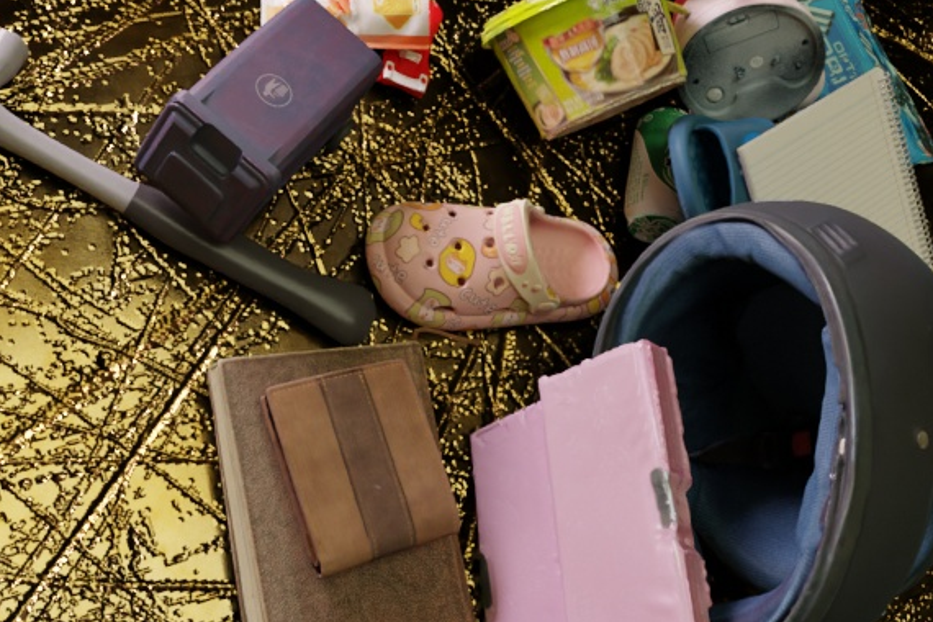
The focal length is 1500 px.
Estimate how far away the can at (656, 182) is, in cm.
115.5
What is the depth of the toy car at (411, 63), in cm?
111.5
